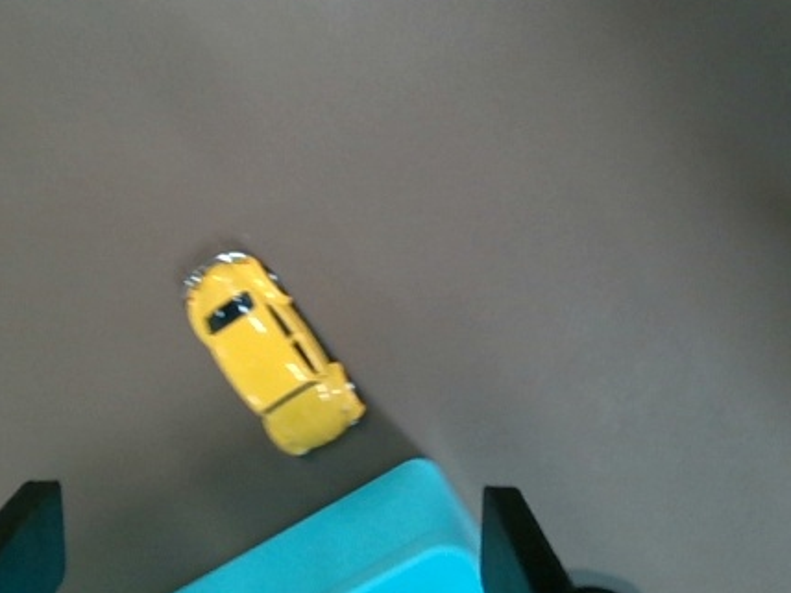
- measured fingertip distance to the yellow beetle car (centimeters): 17.6
